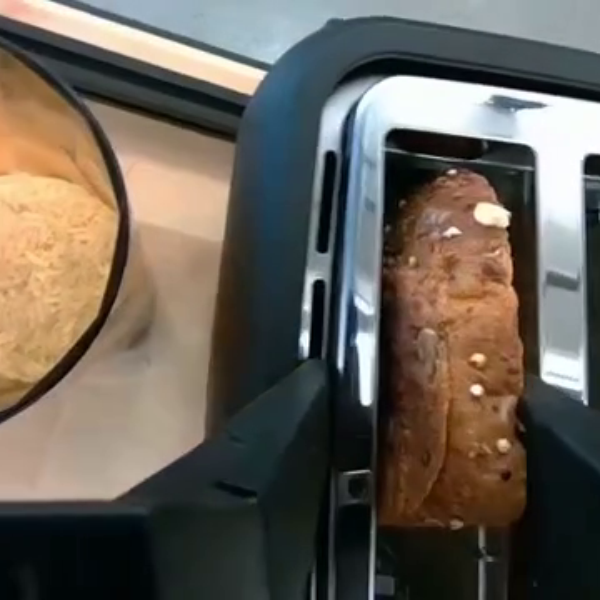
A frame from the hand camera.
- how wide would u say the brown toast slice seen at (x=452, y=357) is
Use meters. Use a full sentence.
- The width of the brown toast slice seen at (x=452, y=357) is 0.02 m.
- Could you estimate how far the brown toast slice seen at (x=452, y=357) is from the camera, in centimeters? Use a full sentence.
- In camera coordinates, the brown toast slice seen at (x=452, y=357) has a depth of 9 cm.
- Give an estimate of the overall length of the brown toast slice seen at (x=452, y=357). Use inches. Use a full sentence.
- The length of the brown toast slice seen at (x=452, y=357) is about 3 in.
